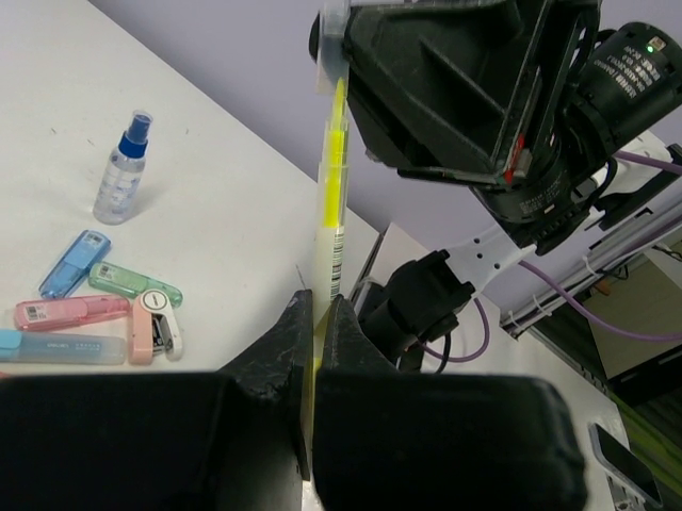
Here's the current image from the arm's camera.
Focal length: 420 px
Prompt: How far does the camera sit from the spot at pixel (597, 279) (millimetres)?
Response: 690 millimetres or so.

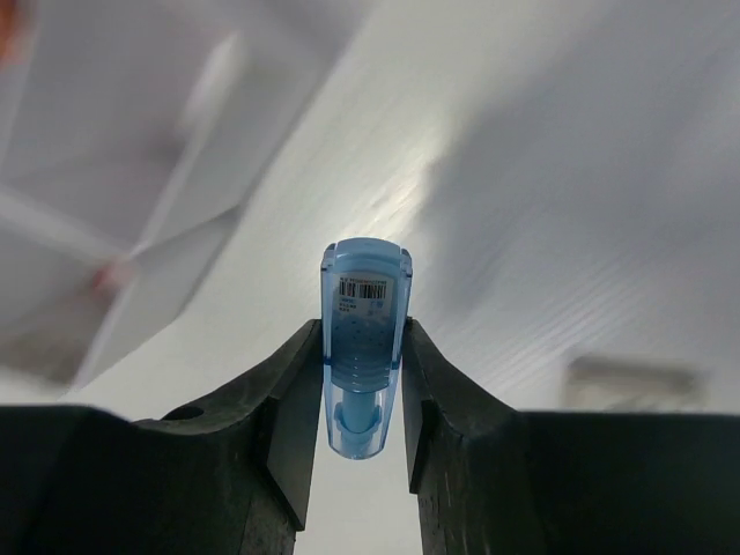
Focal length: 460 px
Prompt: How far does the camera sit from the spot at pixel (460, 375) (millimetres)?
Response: 98 millimetres or so.

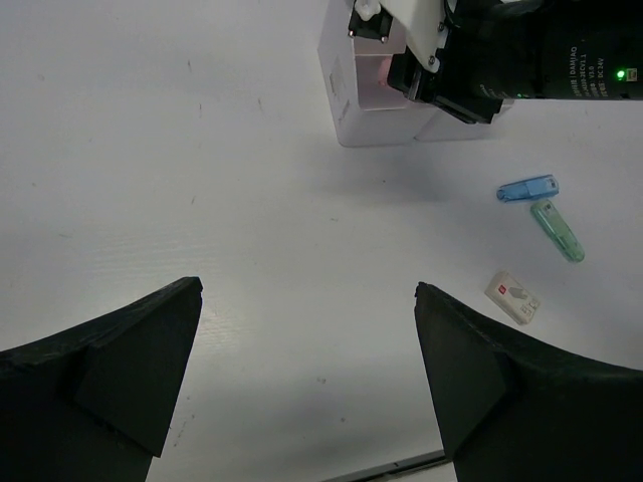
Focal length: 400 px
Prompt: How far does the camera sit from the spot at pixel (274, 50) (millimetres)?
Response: 456 millimetres or so.

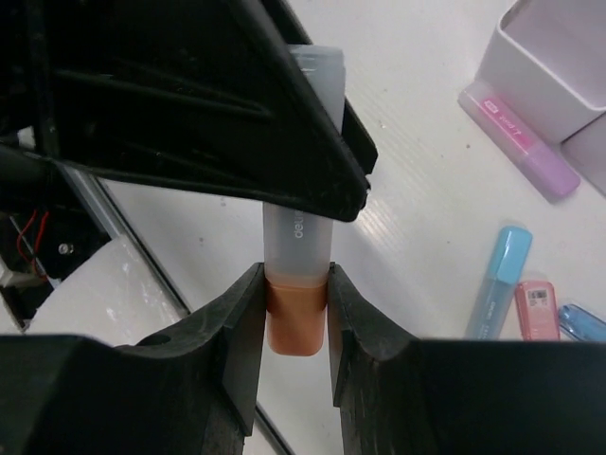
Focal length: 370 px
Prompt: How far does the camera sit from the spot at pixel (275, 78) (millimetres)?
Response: 89 millimetres or so.

